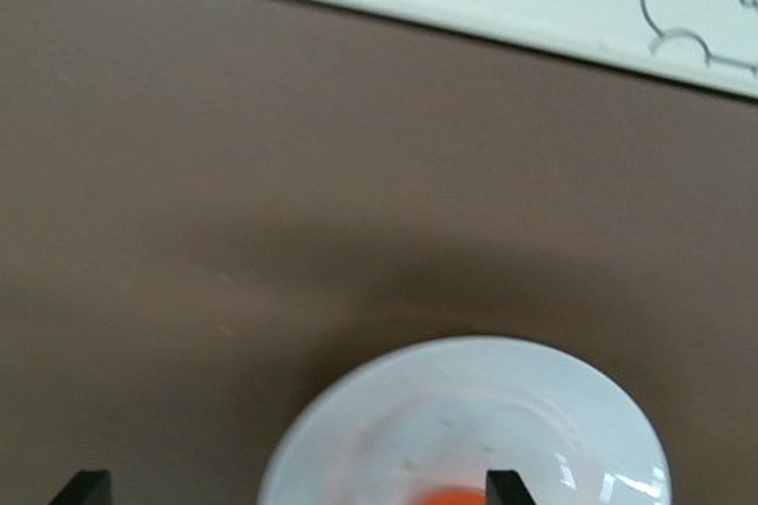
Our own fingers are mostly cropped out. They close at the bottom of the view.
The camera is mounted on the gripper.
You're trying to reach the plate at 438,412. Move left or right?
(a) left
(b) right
b
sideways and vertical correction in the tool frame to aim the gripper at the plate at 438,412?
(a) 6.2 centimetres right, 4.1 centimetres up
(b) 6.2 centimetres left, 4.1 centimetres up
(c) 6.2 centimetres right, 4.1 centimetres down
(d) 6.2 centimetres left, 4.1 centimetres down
c
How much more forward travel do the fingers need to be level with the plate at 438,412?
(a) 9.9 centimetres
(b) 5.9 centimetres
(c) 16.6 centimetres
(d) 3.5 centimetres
c
